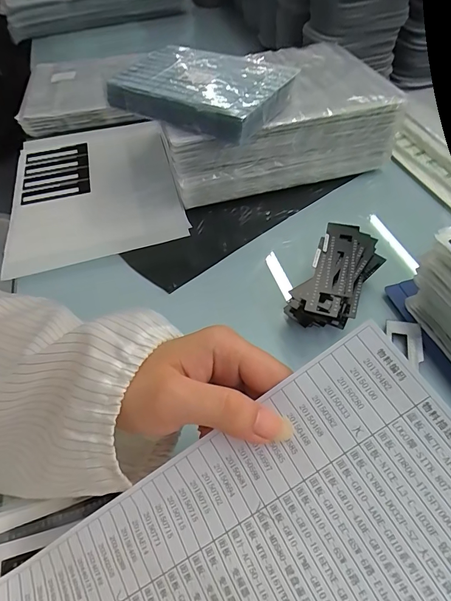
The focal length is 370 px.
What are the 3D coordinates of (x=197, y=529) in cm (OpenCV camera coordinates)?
(-1.4, 11.3, 18.6)

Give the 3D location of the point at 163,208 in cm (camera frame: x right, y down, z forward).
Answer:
(-7.3, -10.9, 44.3)

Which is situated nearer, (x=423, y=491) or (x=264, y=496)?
(x=423, y=491)

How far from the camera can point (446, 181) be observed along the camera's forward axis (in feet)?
1.453

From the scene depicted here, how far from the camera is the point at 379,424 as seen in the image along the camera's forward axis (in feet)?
0.559

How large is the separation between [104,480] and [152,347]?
0.072m

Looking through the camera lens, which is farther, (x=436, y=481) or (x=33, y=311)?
(x=33, y=311)

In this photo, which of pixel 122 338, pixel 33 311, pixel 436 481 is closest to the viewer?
pixel 436 481

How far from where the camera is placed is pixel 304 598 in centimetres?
16.2

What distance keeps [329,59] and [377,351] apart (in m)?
0.449

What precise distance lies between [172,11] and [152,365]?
3.260 ft

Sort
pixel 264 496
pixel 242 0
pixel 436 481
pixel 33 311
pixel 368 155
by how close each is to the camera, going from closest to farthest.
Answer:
pixel 436 481 → pixel 264 496 → pixel 33 311 → pixel 368 155 → pixel 242 0

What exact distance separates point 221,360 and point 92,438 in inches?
2.93

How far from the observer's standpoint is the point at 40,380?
0.212 metres

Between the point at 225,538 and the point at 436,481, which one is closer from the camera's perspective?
the point at 436,481

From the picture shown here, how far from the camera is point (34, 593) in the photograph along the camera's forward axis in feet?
0.664

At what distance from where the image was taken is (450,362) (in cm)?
31.5

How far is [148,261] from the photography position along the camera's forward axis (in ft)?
1.409

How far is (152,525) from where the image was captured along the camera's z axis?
19.3cm

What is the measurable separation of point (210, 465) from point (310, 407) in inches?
2.34

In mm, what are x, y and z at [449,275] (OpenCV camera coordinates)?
(178, -20, 299)

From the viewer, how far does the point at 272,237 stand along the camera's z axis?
1.716 ft

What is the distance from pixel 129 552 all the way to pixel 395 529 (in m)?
0.130
